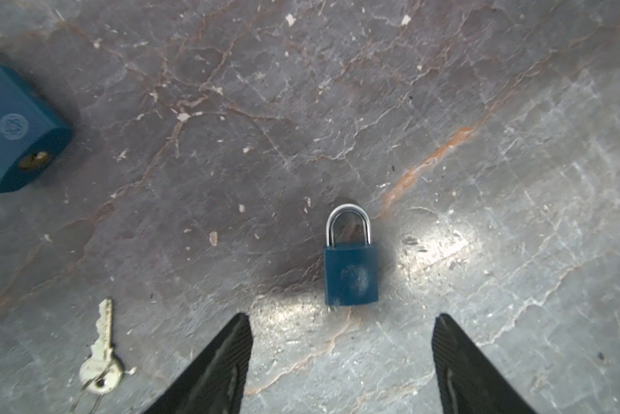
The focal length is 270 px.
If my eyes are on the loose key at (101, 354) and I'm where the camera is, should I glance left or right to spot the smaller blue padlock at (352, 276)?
right
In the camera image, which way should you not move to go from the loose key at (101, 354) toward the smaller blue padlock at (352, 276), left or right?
left
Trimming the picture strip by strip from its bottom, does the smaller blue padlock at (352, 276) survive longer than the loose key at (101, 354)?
yes
